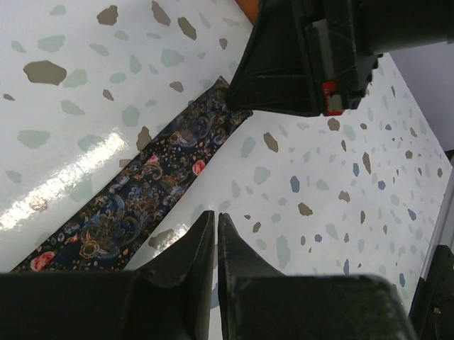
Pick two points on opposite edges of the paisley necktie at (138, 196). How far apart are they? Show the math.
True span ~ 4.0 cm
Edges: (118, 175), (161, 220)
Apparent span = sqrt((161 - 118)**2 + (220 - 175)**2) = 62 px
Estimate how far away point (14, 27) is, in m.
0.161
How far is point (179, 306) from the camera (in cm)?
4.7
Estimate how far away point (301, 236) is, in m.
0.254
